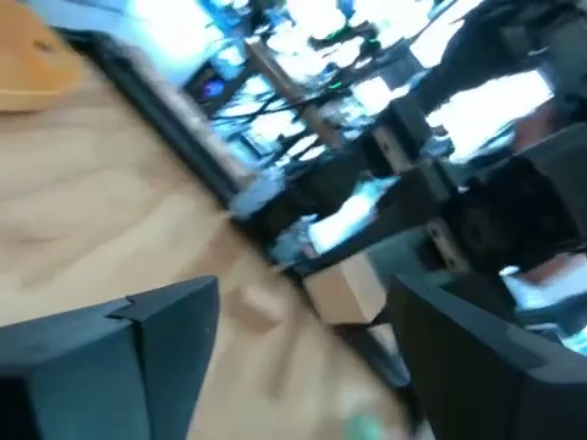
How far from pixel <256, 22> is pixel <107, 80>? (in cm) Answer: About 399.2 cm, straight-line.
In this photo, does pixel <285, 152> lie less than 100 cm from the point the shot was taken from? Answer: no
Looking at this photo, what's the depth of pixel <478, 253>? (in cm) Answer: Looks like 22.5 cm.
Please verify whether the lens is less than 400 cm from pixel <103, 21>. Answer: yes
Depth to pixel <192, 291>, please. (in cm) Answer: I'd estimate 8.9 cm.
